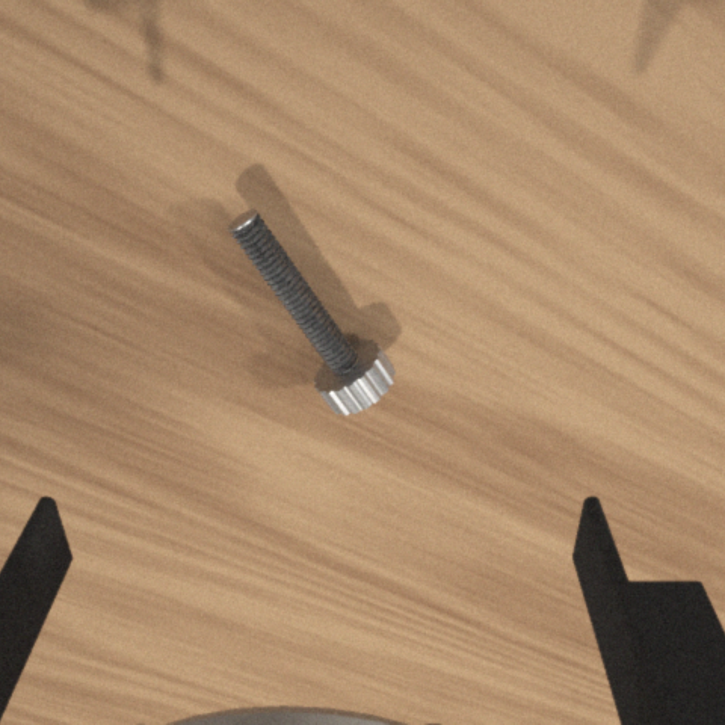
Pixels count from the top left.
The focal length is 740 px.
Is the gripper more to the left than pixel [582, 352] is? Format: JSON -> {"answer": true}
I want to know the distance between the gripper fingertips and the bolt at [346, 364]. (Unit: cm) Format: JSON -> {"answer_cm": 8.7}
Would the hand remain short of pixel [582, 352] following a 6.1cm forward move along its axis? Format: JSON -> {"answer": true}
